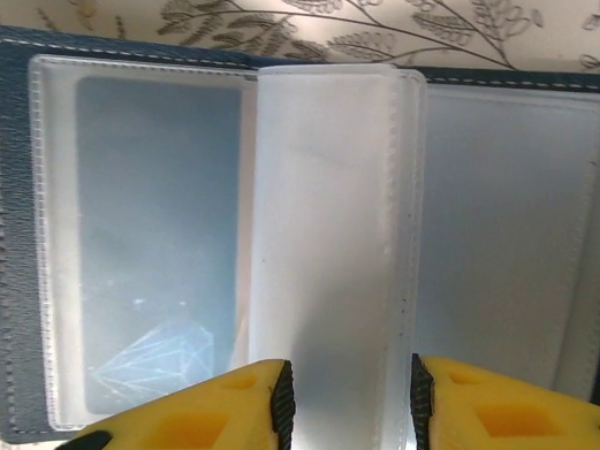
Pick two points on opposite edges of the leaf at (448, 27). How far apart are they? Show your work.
Real span ≈ 1.4 cm
Edges: (414, 16), (472, 35)
Apparent span = sqrt((472 - 414)^2 + (35 - 16)^2) = 61 px
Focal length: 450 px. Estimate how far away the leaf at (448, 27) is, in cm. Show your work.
Distance from the camera = focal length * real span / apparent span = 450 * 1.4 / 61 = 10.3 cm
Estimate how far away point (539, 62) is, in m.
0.094
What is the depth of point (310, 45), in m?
0.118
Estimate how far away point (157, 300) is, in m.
0.115
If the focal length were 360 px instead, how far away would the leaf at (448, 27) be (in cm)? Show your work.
Distance from the camera = focal length * real span / apparent span = 360 * 1.4 / 61 = 8.3 cm
